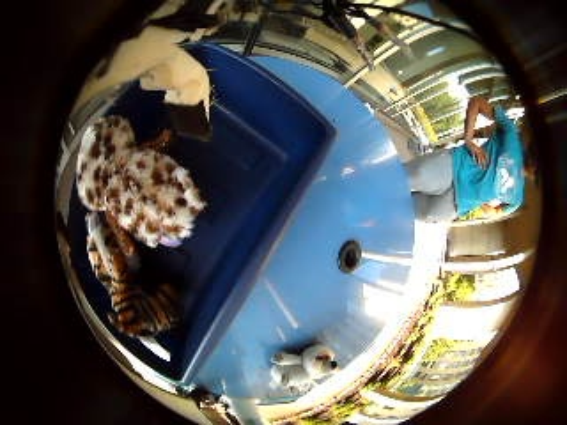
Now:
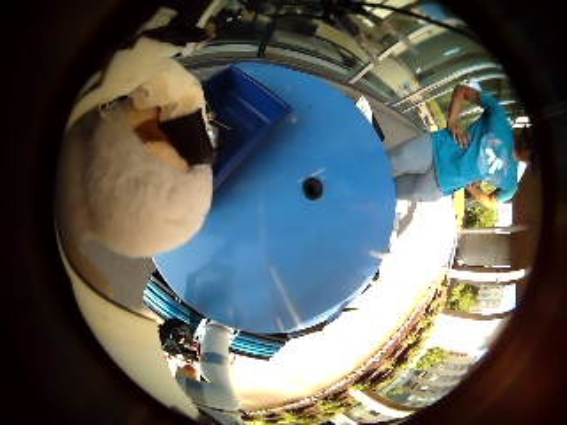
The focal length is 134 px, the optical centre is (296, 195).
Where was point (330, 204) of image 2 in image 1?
[368, 267]
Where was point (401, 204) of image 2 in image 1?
hidden
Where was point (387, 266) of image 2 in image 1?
hidden
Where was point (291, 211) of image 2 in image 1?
[326, 298]
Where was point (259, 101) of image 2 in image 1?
[262, 111]
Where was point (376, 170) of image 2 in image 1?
[402, 201]
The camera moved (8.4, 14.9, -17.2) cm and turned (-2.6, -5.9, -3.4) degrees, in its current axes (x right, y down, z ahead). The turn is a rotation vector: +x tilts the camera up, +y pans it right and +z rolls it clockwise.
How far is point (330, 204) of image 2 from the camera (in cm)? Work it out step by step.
Same point in image 1: (368, 267)
Lens distortion: too large to triangulate
Depth by eye: about 44.8 cm
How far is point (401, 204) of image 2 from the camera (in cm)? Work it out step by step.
Same point in image 1: hidden, so can't triangulate
Depth by eye: about 198.1 cm
